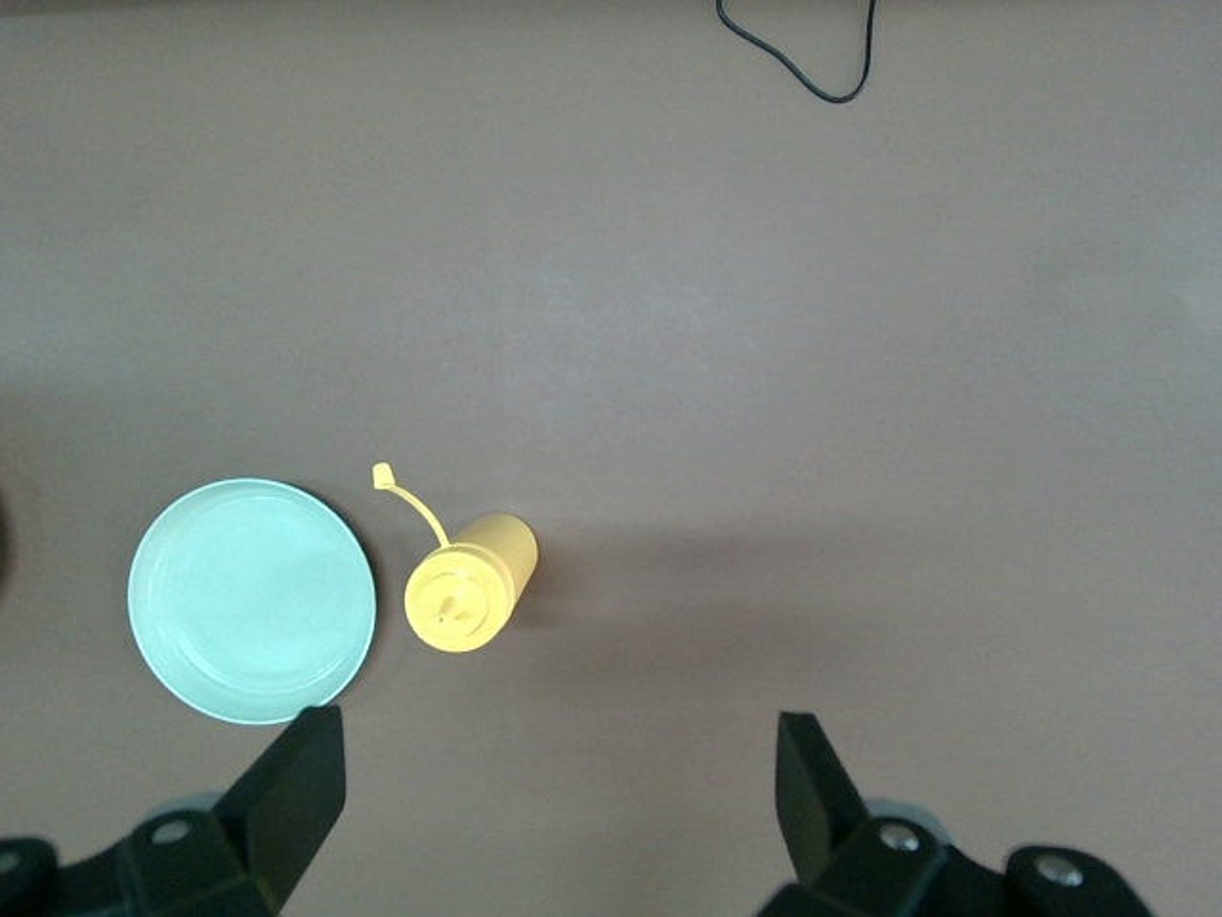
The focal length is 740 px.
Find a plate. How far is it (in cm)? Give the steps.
Position in the image: (252, 606)
Opposite edges: (128, 601), (375, 601)
Apparent size = 375 - 128 = 247 px
True size ~ 19.7 cm
Depth = focal length * true size / apparent size = 740 * 19.7 / 247 = 59.0 cm
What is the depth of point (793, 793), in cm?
13.4
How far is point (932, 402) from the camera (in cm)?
58.5
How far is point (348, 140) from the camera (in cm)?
58.1
